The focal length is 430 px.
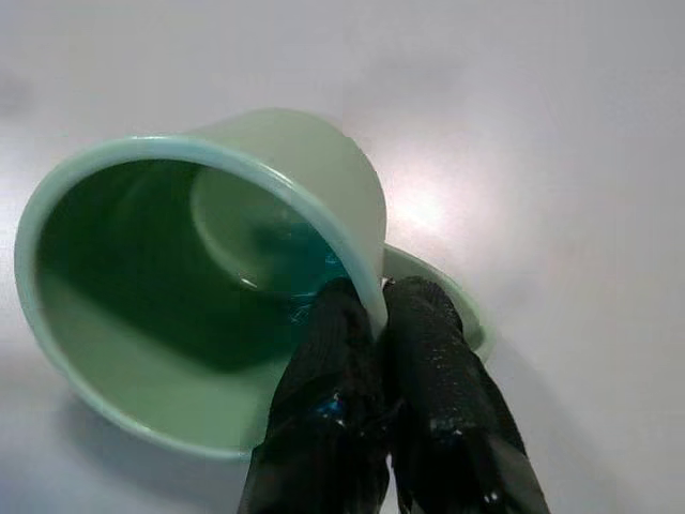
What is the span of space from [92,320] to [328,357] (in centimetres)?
6.8

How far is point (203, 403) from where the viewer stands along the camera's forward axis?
4.44 inches

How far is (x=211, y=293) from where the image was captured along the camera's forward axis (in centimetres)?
14.9

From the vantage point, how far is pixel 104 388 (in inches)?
3.79

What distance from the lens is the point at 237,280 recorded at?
0.16m

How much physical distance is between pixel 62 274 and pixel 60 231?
1.1cm

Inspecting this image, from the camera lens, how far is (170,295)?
132mm

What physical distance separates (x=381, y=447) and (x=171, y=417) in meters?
0.06

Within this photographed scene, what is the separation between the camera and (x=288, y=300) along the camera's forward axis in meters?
0.16

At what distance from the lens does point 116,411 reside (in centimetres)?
9.5

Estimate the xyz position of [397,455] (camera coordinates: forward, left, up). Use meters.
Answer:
(0.063, -0.008, -0.030)

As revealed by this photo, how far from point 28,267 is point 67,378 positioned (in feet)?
0.08

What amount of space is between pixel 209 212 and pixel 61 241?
0.06 meters

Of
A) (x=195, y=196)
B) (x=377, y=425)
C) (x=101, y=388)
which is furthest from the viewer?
(x=195, y=196)

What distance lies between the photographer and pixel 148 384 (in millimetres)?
108

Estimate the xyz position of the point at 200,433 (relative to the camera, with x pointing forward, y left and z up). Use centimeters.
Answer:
(10.1, 3.4, -4.2)

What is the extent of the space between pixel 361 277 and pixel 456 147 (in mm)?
183

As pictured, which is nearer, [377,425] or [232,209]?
[377,425]

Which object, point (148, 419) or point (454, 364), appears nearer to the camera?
point (454, 364)

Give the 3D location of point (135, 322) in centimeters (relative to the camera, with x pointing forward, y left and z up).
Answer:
(11.7, 5.7, -1.9)

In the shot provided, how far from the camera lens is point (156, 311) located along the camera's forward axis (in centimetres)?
12.6

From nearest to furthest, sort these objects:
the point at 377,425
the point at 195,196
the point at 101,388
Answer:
the point at 377,425 → the point at 101,388 → the point at 195,196

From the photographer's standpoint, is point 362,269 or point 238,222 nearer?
point 362,269
